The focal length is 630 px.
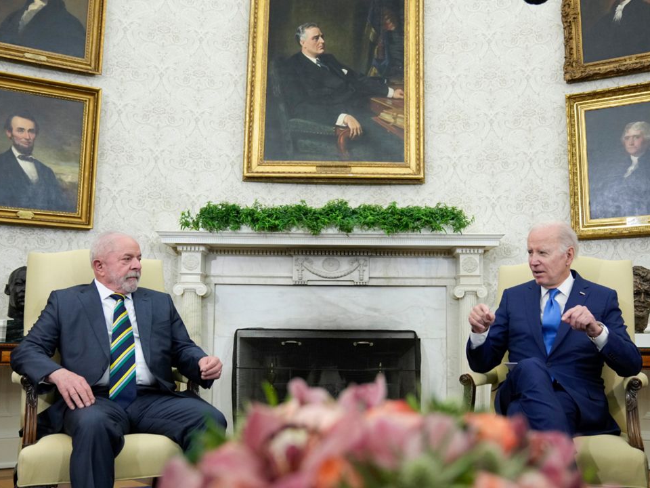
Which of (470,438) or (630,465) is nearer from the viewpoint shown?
(470,438)

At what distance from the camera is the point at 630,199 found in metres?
4.76

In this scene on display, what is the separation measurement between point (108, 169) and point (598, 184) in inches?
153

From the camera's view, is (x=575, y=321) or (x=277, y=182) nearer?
(x=575, y=321)

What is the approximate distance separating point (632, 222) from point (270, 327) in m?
2.89

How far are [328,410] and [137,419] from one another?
2.40 m

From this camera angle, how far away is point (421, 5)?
5359mm

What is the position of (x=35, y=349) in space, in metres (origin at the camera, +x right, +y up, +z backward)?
(-1.33, -0.48, -2.96)

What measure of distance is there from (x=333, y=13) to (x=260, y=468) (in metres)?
5.28

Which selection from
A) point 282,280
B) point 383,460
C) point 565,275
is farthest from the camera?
point 282,280

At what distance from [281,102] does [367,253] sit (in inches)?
58.8

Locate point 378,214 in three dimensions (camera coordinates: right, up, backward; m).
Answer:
(0.41, 0.22, -4.81)

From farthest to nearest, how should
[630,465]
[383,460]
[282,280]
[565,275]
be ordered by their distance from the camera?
[282,280] → [565,275] → [630,465] → [383,460]

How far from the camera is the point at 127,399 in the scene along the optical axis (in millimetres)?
3037

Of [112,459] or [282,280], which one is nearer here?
[112,459]

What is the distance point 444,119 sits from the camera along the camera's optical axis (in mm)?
5298

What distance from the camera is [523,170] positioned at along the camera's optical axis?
5.13 meters

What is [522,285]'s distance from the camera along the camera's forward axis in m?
3.35

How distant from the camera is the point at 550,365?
298 cm

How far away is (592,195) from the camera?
488 cm

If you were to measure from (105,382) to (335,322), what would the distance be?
2241 mm

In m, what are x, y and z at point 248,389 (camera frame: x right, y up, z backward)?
(-0.59, -1.12, -4.90)

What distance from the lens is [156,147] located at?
5251 mm
